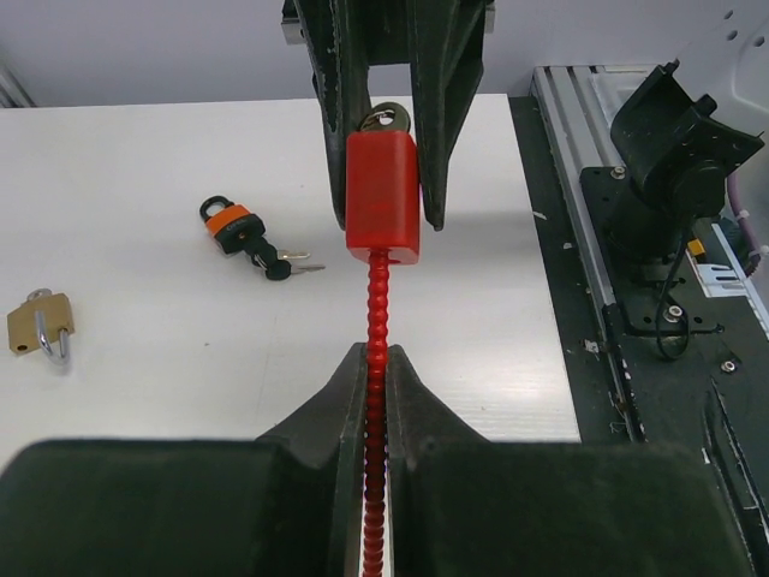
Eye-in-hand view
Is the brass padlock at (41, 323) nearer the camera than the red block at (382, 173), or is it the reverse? The red block.
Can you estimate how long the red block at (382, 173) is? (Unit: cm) Approximately 3.0 cm.
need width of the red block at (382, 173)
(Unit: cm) Approximately 1.9 cm.
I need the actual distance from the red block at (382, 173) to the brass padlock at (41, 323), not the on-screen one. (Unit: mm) Approximately 372 mm.
